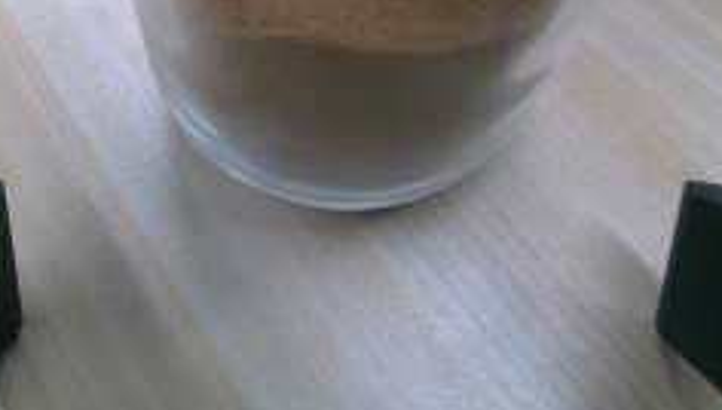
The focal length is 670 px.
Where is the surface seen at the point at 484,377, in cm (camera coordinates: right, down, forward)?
(2.2, 3.1, 12.7)

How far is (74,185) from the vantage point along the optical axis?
13.4 centimetres

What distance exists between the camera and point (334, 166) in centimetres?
12.3

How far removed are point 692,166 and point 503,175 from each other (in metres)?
0.04

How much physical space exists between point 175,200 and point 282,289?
0.03 meters

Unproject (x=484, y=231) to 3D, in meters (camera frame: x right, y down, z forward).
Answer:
(0.024, 0.005, 0.139)

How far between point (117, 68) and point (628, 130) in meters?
0.12

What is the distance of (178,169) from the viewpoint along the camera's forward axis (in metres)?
0.14

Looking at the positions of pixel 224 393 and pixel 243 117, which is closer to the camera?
pixel 243 117

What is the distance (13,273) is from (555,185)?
0.346 feet

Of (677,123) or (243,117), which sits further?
(677,123)

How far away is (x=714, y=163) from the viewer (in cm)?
15.0

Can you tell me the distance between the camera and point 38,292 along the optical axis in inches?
4.91

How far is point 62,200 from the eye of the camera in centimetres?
13.3

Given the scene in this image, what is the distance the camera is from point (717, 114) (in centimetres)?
15.5

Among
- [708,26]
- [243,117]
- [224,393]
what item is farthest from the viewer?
[708,26]

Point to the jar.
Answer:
[371,10]

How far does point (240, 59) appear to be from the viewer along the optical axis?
3.20 inches
